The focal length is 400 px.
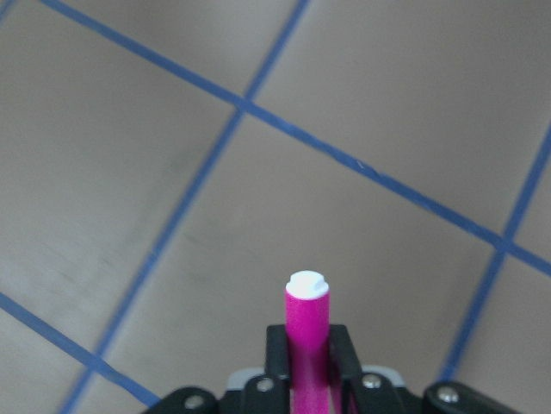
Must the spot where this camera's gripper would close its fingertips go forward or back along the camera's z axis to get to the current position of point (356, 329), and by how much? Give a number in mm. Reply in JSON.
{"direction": "forward", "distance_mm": 148}

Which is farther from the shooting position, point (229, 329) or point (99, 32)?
point (99, 32)

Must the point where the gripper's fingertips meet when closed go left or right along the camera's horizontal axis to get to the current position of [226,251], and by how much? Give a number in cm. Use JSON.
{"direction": "left", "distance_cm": 5.2}

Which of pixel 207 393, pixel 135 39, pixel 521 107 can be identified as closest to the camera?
pixel 207 393

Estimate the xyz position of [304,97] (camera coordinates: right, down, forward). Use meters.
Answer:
(0.023, -0.094, 0.343)

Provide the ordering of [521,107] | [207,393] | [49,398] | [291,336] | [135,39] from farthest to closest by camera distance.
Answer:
[135,39], [521,107], [49,398], [291,336], [207,393]

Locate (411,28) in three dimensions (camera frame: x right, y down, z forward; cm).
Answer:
(11.7, -15.5, 34.9)

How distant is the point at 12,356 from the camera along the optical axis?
0.315 m

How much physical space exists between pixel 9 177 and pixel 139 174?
0.114m

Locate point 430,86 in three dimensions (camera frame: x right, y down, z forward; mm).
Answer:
(130, -102, 339)

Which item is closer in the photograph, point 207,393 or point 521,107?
point 207,393

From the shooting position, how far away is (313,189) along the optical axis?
32.8cm

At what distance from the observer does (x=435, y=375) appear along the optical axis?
0.984ft

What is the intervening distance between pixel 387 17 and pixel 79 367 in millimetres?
387

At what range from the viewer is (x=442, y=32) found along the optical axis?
34.7 centimetres

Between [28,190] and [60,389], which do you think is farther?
[28,190]

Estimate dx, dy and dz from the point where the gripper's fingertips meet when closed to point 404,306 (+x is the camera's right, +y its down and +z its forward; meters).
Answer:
(0.086, 0.019, 0.149)

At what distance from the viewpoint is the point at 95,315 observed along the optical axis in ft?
1.045

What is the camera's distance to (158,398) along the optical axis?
0.305 m

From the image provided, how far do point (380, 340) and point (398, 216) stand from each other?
97mm

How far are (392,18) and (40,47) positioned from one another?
317mm

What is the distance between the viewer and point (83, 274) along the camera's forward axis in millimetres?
324

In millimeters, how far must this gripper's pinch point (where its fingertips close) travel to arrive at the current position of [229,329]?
164

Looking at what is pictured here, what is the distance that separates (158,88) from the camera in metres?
0.350

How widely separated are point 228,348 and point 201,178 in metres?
0.137

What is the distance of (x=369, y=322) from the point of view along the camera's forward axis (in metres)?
0.309

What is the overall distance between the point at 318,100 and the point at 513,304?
0.224 m
